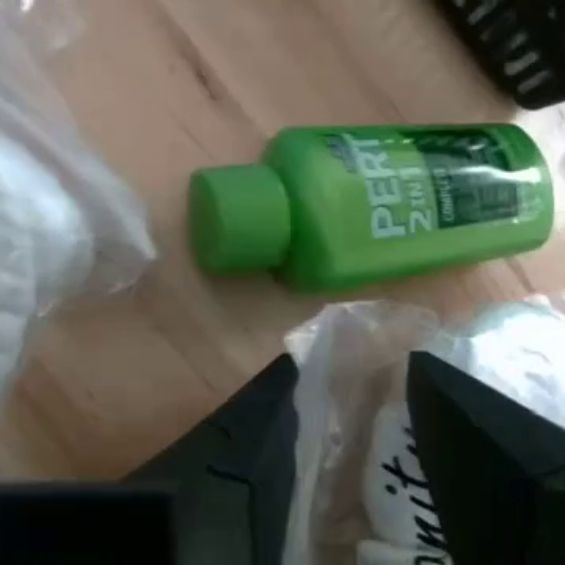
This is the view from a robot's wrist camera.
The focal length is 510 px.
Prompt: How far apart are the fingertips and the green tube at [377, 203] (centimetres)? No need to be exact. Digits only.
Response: 4

